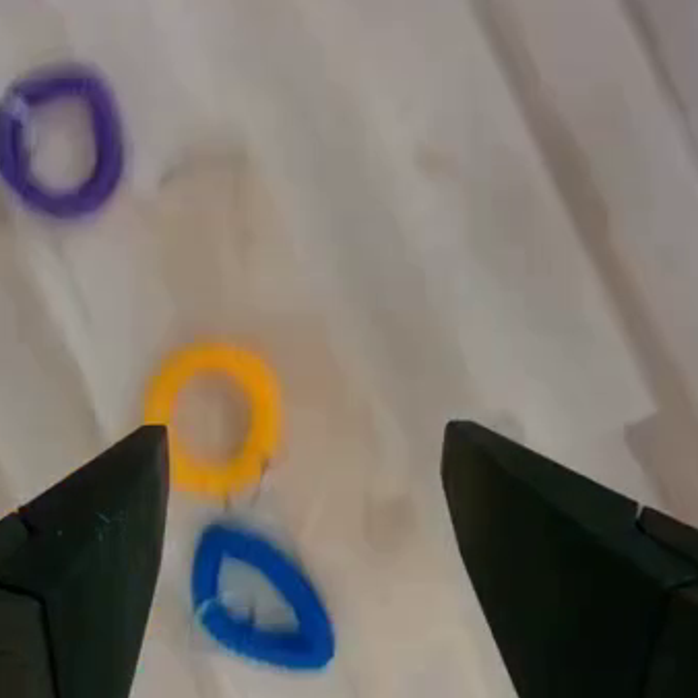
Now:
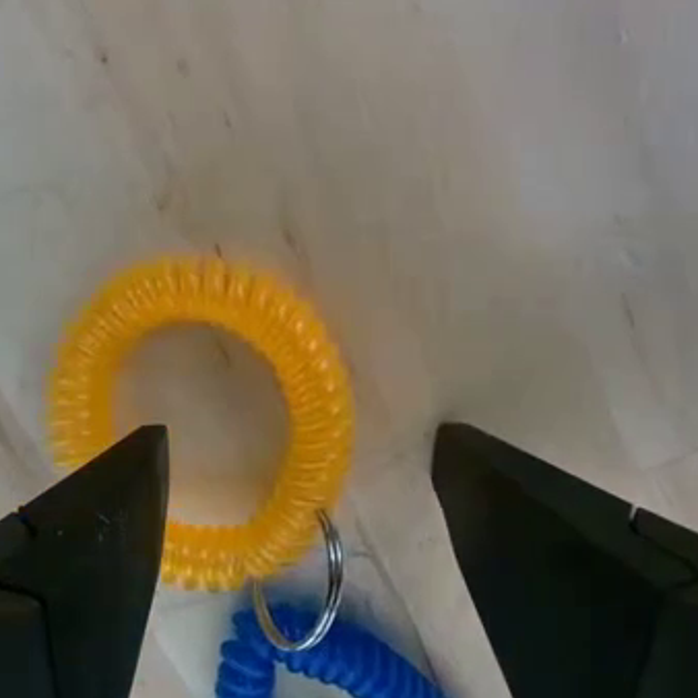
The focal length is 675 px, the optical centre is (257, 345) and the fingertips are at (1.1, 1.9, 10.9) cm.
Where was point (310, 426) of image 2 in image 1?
[264, 426]
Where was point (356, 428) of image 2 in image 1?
[288, 428]
